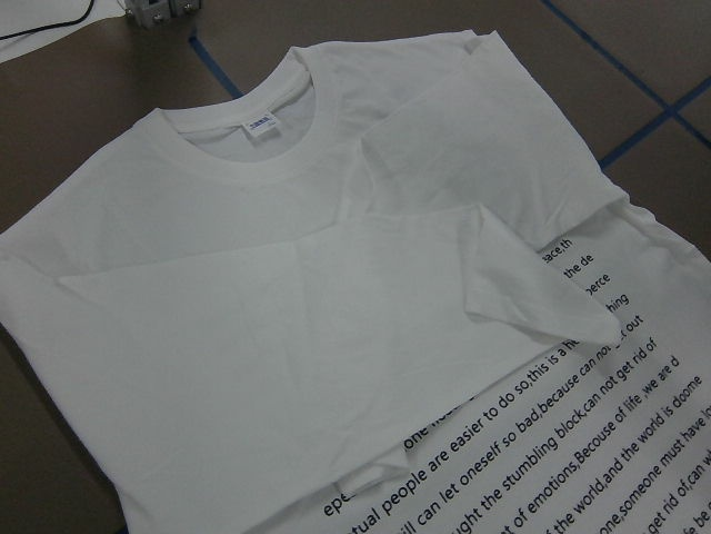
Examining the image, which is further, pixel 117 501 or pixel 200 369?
pixel 200 369

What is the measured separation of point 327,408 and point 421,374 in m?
0.077

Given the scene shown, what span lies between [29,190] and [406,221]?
1.021 feet

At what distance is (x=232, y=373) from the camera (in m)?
0.378

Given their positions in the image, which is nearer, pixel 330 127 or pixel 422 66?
pixel 330 127

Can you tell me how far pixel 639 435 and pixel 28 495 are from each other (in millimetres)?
440

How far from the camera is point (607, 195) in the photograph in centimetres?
50.1

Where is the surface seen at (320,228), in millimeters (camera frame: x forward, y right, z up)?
(442, -30, 35)

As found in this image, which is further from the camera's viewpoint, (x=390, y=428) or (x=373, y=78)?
(x=373, y=78)

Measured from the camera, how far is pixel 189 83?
48.6cm

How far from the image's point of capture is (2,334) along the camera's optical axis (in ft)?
1.205

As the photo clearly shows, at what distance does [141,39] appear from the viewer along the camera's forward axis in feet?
1.636

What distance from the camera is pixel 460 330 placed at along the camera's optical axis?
0.418 metres

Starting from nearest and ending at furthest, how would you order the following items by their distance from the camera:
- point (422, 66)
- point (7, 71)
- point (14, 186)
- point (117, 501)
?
point (117, 501) < point (14, 186) < point (7, 71) < point (422, 66)

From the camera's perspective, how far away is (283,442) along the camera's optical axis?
0.362 meters

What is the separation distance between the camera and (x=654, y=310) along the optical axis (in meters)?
0.458

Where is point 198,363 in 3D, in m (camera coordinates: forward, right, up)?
(0.377, -0.115, -0.068)

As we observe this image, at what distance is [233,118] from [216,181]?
0.232ft

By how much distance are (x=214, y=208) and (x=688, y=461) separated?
431 mm

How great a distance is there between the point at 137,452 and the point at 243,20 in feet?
1.386

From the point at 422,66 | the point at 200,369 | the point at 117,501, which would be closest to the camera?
the point at 117,501

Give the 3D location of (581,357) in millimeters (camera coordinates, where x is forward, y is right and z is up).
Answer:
(426, 186, -72)

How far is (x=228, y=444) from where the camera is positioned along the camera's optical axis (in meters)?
0.356
